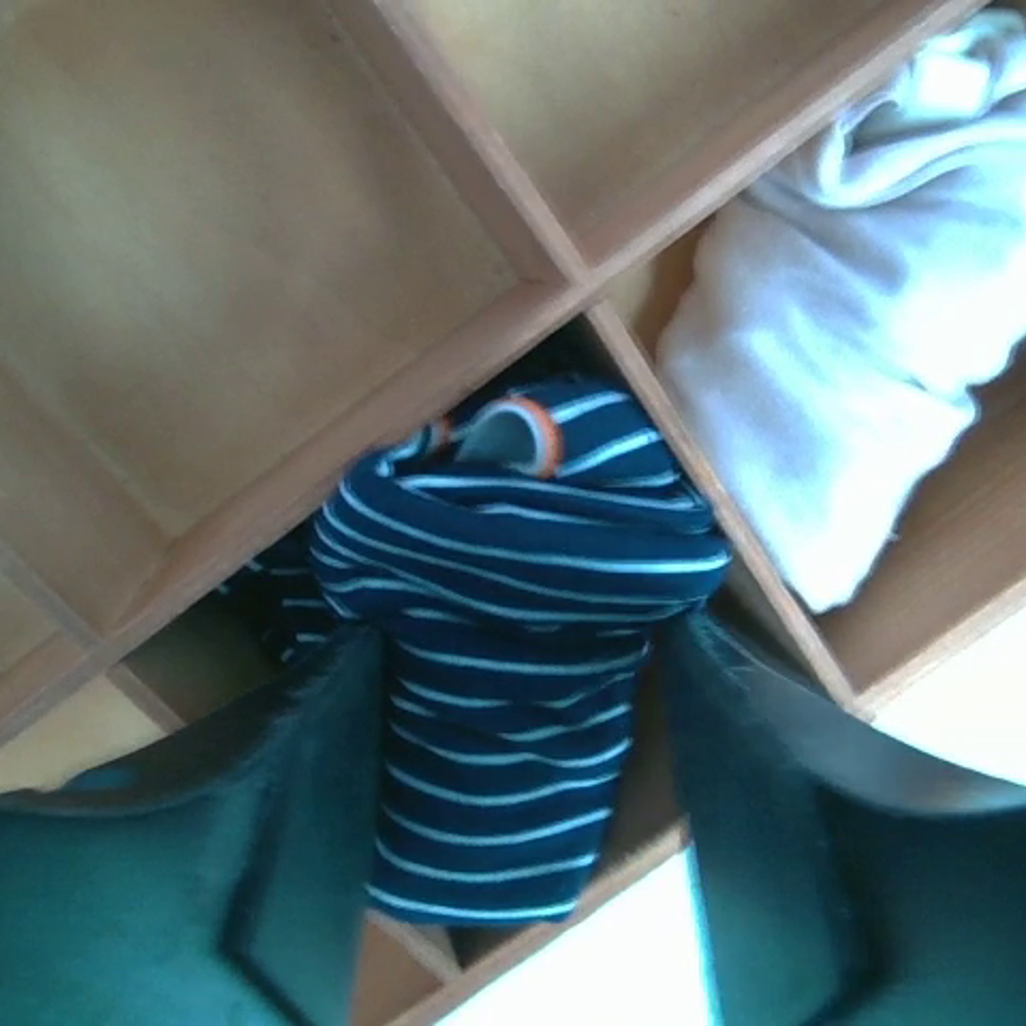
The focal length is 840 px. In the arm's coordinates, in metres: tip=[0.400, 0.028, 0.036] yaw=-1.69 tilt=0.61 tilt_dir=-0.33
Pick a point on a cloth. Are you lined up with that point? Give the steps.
Cloth: at (873, 283)
Going straight down, the gripper lands at: (524, 618)
Error right in the picture ≈ 0.063 m
Error up in the picture ≈ 0.058 m
Picture right, in the arm's axes = (cos(yaw), sin(yaw)) = (cos(-1.69), sin(-1.69)) = (-0.119, -0.993)
Picture up, in the arm's axes = (-sin(yaw), cos(yaw)) = (0.993, -0.119)
Move = error right * picture right + error up * picture up = 0.063 * (-0.119, -0.993) + 0.058 * (0.993, -0.119) = (0.050, -0.069) m
Target = tip + move = (0.400, 0.028) + (0.050, -0.069) = (0.450, -0.041) m
Length of the move = sqrt(0.050^2 + (-0.069)^2) = 0.085 m
Lined up (within 0.02 m)? 0.085 >= 0.02, so no
